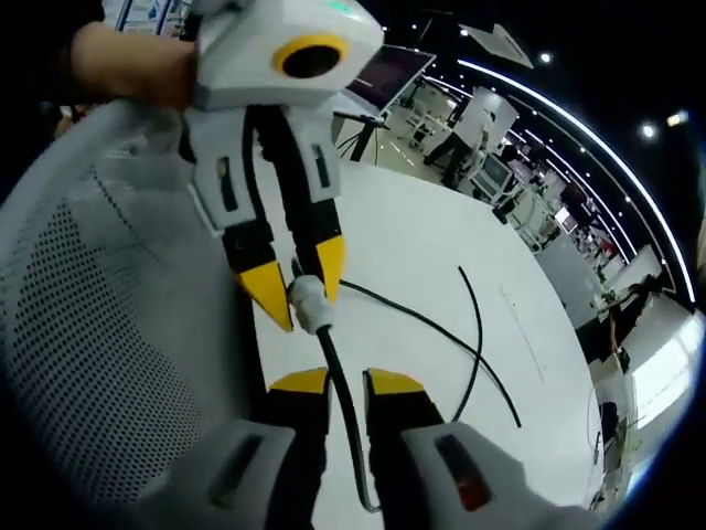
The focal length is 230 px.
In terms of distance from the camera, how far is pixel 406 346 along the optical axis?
30.2 centimetres

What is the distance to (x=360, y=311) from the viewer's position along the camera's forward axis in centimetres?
30.9

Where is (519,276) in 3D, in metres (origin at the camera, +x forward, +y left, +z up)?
(0.631, -0.551, -0.029)

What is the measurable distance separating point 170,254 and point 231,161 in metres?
0.24

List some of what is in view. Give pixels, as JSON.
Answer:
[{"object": "black cable", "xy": [334, 360]}]

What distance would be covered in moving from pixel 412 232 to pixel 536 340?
0.45 m

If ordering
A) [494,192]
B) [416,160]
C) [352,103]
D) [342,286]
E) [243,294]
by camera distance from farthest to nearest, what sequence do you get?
[416,160]
[494,192]
[352,103]
[342,286]
[243,294]

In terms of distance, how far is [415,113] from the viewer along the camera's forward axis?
4103mm

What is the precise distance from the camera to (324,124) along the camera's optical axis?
11.7 cm

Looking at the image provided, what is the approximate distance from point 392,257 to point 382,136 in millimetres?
4299

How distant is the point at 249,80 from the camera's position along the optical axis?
0.206 ft

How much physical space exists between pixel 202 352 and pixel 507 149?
324.3cm

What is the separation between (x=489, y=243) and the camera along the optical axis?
66.8 centimetres

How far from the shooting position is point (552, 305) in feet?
2.14

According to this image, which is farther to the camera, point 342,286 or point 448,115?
point 448,115

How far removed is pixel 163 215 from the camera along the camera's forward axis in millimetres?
262

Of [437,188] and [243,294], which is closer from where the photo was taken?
[243,294]

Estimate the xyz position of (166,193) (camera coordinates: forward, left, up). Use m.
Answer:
(0.286, 0.316, 0.125)
